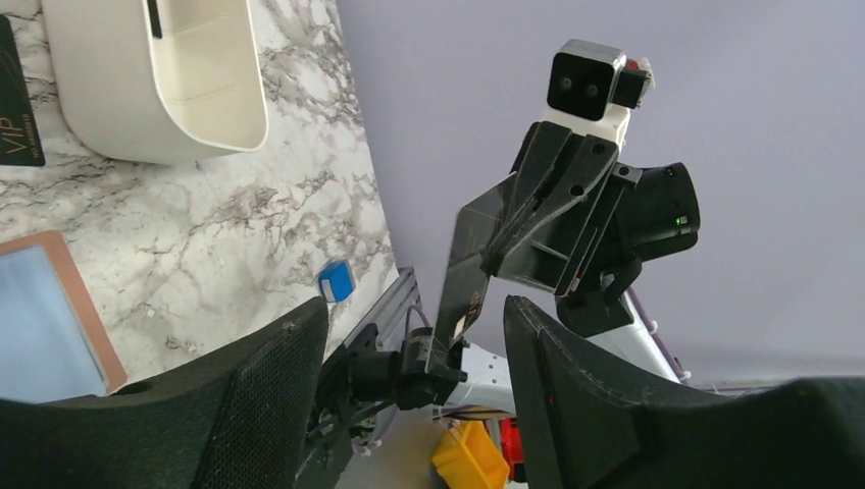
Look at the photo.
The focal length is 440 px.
Only counting the approach direction, the black card is forward of the fingertip plane by 121 mm.
With the gripper as reference, the black card sits to the left.
